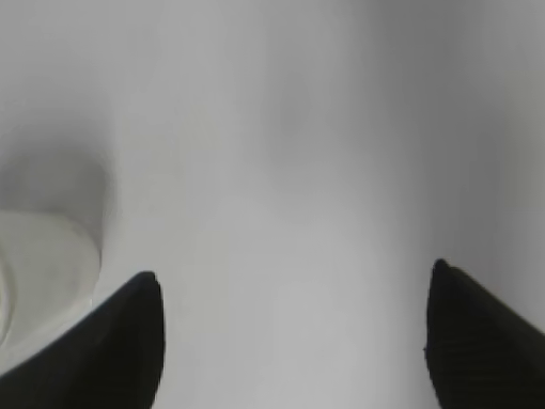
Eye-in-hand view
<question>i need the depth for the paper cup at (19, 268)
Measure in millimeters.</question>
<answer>215mm</answer>
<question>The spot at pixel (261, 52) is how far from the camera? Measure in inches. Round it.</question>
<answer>11in</answer>
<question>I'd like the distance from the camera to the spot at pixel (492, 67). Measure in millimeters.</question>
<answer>253mm</answer>
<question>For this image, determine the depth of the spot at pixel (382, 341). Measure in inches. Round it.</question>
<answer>11in</answer>
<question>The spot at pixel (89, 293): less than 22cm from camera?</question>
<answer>No</answer>
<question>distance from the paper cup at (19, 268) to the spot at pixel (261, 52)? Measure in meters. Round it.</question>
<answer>0.15m</answer>
